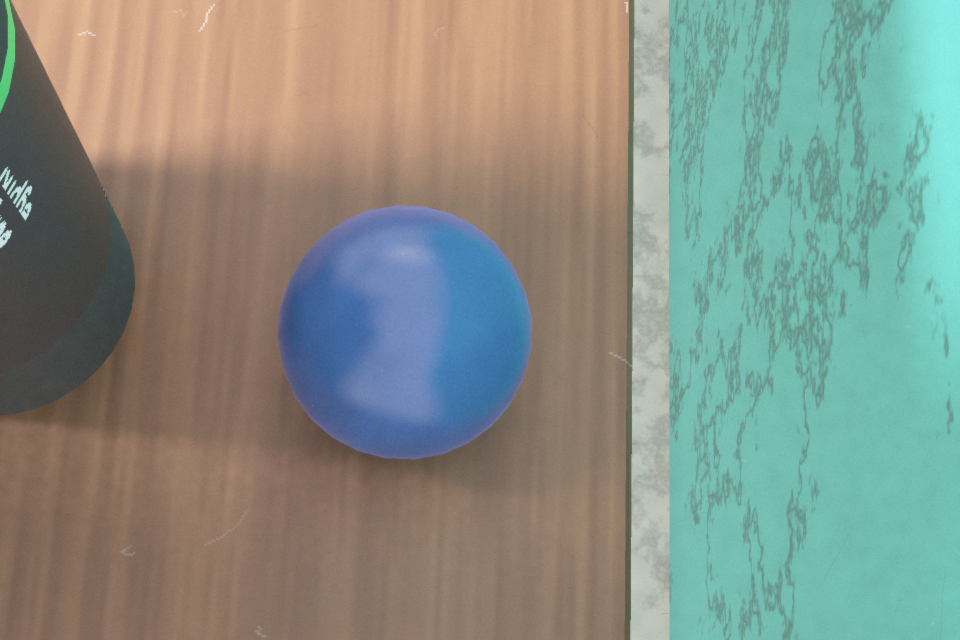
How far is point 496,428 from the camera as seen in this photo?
1.375 ft

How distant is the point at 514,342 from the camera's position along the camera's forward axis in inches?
14.70

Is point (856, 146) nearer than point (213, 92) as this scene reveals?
No

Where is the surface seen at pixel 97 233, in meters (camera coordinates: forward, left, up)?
(0.370, 0.096, 0.022)

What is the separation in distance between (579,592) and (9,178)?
0.635ft

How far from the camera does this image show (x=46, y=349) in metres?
0.376

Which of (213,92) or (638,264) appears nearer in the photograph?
(213,92)

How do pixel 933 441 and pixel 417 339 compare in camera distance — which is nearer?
pixel 417 339

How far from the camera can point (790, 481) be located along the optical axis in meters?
0.828

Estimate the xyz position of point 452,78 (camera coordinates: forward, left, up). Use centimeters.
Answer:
(44.9, 0.8, 7.3)

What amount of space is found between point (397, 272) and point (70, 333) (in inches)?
3.49

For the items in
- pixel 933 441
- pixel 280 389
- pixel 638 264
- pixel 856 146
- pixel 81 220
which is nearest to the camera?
pixel 81 220

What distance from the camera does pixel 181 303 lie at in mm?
424

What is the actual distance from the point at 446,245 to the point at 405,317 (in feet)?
0.075

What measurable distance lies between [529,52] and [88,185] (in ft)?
0.503

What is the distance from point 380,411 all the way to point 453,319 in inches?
1.15

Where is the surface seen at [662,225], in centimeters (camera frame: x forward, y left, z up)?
(126.1, -15.5, 8.0)

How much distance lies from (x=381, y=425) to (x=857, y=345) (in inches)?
16.06

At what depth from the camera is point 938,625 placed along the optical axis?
1.945 feet

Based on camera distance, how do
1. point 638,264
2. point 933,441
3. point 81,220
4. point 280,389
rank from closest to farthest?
point 81,220
point 280,389
point 933,441
point 638,264

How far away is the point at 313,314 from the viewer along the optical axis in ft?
1.199

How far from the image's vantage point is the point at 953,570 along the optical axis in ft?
1.903

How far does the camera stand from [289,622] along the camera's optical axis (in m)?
0.400
